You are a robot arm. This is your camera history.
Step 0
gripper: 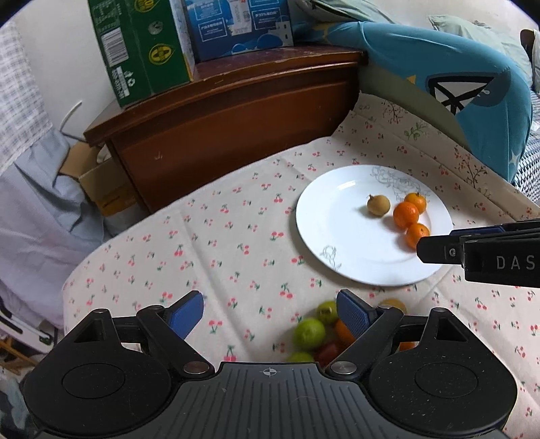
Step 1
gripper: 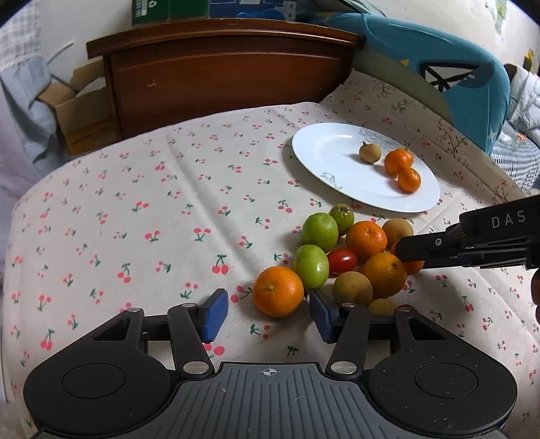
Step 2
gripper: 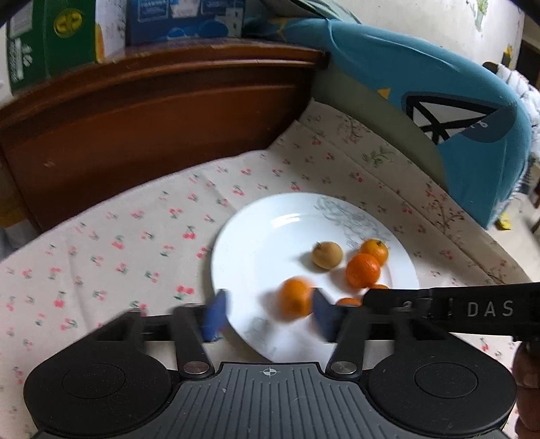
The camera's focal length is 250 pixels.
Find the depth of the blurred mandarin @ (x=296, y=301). 18.1 cm
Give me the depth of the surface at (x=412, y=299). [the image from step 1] 17.6 cm
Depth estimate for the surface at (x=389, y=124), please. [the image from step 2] 26.8 cm
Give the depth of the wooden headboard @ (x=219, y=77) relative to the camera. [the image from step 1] 35.2 cm
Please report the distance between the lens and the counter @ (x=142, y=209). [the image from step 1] 21.7 cm
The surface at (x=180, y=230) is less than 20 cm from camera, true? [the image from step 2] No
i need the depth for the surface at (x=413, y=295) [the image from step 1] 17.8 cm
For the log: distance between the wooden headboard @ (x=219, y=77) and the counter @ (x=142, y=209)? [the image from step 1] 27.1 cm
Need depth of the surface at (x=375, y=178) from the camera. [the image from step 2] 30.0 cm
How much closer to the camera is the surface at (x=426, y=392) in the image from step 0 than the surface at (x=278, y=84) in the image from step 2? 27.1 cm
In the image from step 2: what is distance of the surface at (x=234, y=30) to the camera 36.7 cm
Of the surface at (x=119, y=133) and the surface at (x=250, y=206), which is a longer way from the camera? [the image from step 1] The surface at (x=119, y=133)
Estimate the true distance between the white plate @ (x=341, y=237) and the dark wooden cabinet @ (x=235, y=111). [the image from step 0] 25.5 cm
